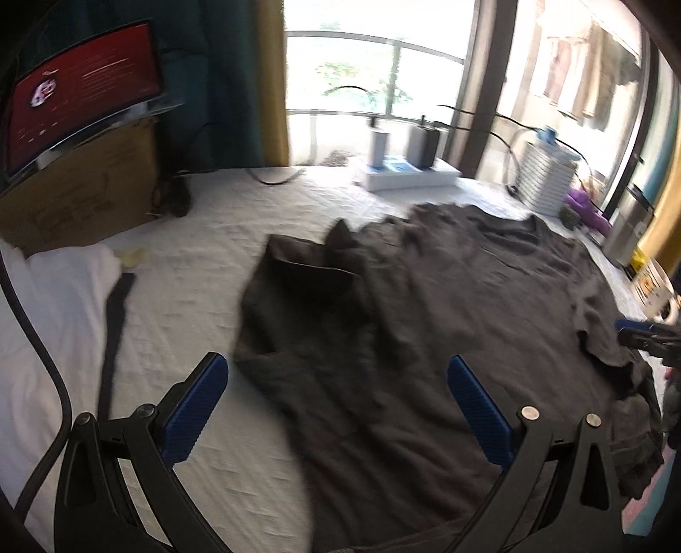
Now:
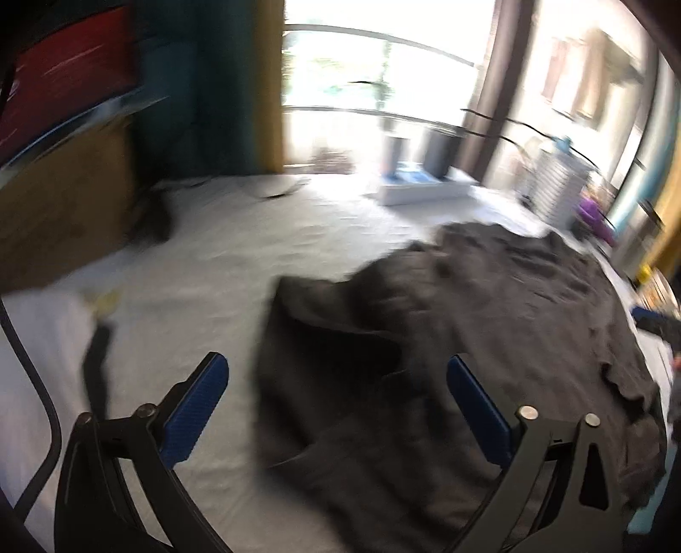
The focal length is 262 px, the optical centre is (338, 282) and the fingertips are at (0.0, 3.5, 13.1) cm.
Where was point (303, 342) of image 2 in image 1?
[281, 277]
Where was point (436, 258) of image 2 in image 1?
[404, 228]
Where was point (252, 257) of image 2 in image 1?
[251, 226]
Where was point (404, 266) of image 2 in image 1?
[374, 233]
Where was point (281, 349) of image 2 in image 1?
[264, 283]
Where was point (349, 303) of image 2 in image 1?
[324, 257]
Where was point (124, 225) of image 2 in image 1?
[149, 204]
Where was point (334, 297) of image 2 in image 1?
[313, 252]
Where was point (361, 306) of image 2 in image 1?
[333, 258]
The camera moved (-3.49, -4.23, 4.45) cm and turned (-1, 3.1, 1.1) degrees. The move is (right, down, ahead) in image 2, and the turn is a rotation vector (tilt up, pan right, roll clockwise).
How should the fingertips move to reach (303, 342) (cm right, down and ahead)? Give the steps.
Same point in image 1: (281, 277)
Lens distortion: small
With the camera's turn undone = (281, 277) rotated by (1, -3.1, -1.1) degrees = (266, 274)
Disparity in y = 274 - 342 = -68 px
Pixels from centre = 274 - 282 = -8 px
Depth = (focal length * move down - pixels from centre * move ahead) / disparity = (262 * (-4.23) - (-8) * 4.45) / (-68) = (-1108.26 - (-35.6)) / (-68) = -1072.66 / (-68) = 15.8 cm
Right of the camera = (x - centre x) * depth / focal length = (303 - 338) * 15.8 / 262 = -2.1 cm
Down from the camera = (y - centre y) * depth / focal length = (342 - 282) * 15.8 / 262 = 3.6 cm
From the fingertips = (right, down, depth) - fingertips = (-2.1, 3.6, 15.8) - (0.0, 3.5, 13.1) = (-2.1, 0.1, 2.7) cm
Between the fingers? no
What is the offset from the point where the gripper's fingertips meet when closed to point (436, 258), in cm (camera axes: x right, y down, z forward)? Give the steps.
Same point in image 1: (404, 228)
Lens distortion: small
With the camera's turn undone = (404, 228) rotated by (1, -3.1, -1.1) degrees = (388, 223)
Disparity in x = 388 - 436 = -48 px
Pixels from centre = 388 - 338 = 50 px
Depth = (focal length * move right - pixels from centre * move ahead) / disparity = (262 * (-3.49) - 50 * 4.45) / (-48) = (-914.38 - 222.5) / (-48) = -1136.88 / (-48) = 23.7 cm
Right of the camera: about 9.4 cm
Down from the camera: about -2.2 cm
From the fingertips = (right, down, depth) - fingertips = (9.4, -2.2, 23.7) - (0.0, 3.5, 13.1) = (9.4, -5.7, 10.6) cm
Between the fingers? no
